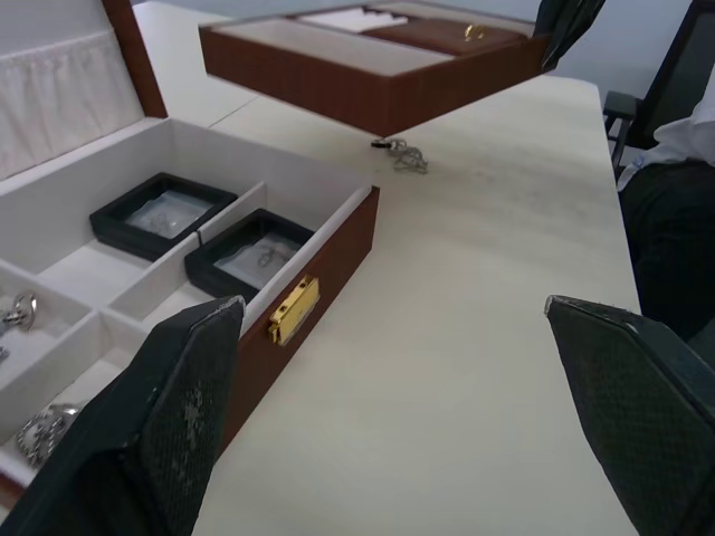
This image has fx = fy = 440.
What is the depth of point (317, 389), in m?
0.226
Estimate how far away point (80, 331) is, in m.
0.202
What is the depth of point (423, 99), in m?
0.220
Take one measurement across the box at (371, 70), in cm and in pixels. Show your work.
Actual size ~ 20.3 cm
Edges: (242, 85), (546, 50)
Size in pixels = sqrt((546 - 242)**2 + (85 - 50)**2) = 306 px
